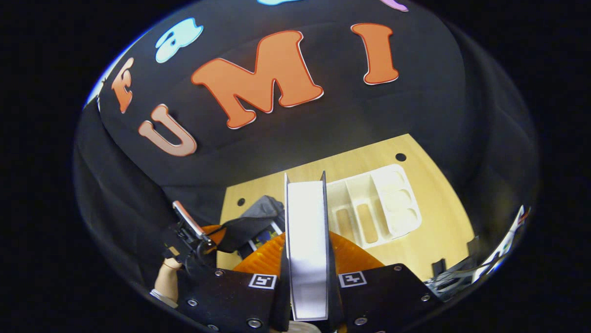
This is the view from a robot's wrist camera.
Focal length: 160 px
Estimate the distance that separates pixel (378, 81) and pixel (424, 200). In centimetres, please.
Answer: About 52.5 cm
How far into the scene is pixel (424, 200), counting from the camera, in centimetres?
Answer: About 43.6 cm
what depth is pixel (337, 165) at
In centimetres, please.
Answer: About 72.2 cm
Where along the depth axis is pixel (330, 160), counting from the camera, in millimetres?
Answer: About 761 mm
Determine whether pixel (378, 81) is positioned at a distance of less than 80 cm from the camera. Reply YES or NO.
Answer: YES
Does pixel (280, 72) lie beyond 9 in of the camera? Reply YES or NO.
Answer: YES
